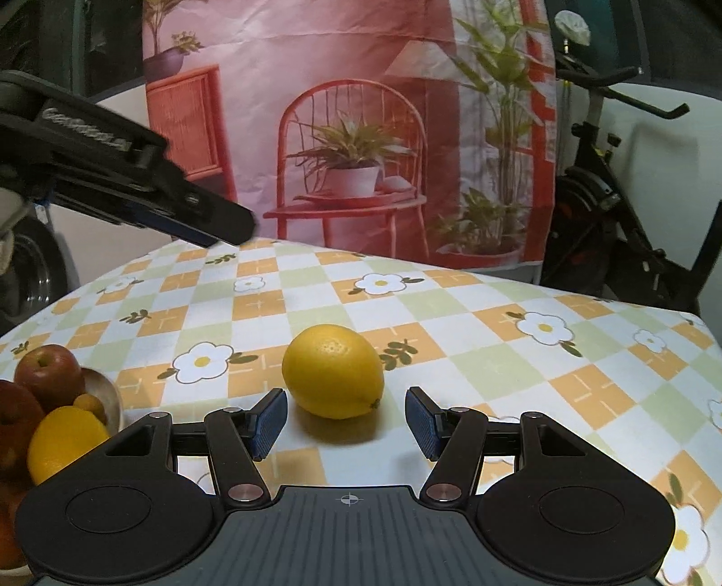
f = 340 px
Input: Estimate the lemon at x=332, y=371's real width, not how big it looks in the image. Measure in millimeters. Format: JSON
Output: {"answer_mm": 58}
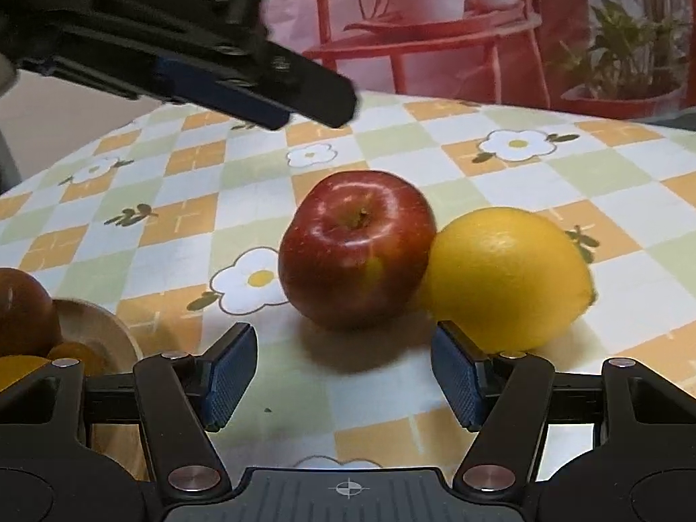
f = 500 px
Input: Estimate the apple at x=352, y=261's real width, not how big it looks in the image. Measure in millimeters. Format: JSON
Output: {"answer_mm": 56}
